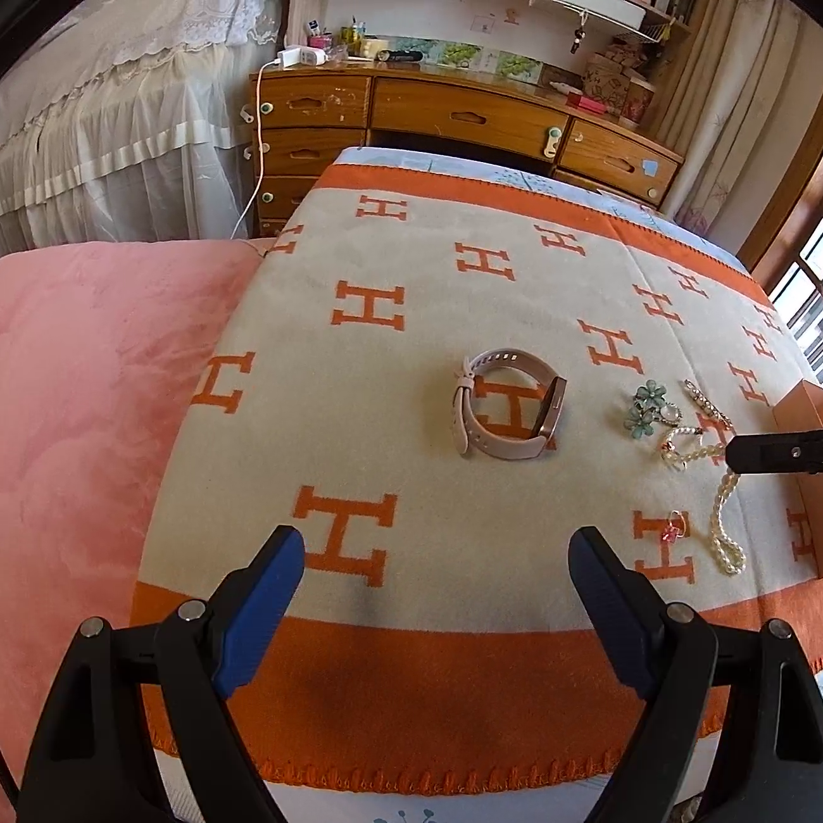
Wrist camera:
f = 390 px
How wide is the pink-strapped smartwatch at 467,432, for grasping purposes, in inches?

2.2

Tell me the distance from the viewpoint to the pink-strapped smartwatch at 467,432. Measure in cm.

19.4

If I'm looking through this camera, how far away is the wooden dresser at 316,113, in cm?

71.7

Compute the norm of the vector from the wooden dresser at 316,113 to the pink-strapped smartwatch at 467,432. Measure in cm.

101.3

